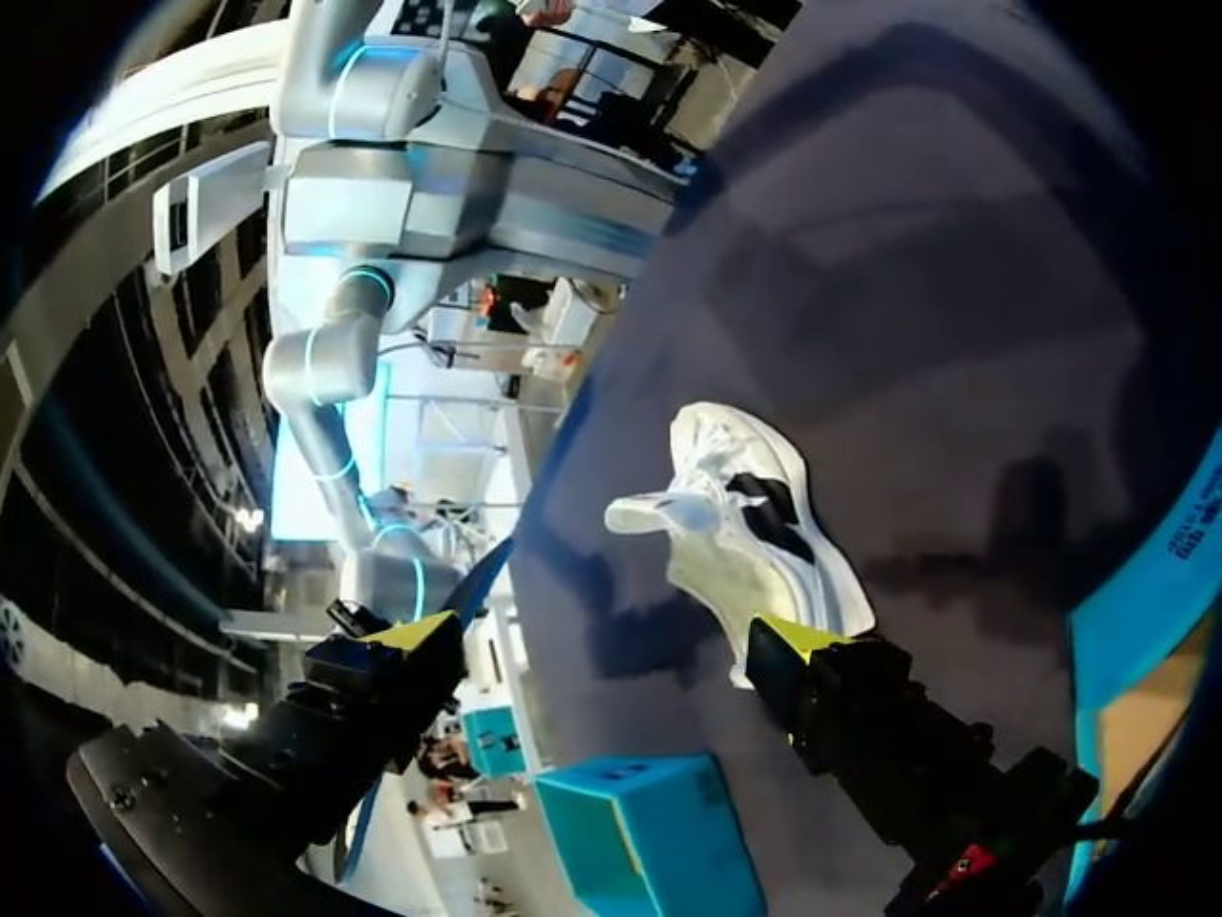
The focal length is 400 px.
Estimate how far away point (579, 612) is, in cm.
72.3
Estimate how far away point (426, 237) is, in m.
0.570
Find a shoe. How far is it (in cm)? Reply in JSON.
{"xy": [753, 553], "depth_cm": 26.5}
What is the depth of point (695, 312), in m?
0.466
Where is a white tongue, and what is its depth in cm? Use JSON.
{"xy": [642, 514], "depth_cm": 28.1}
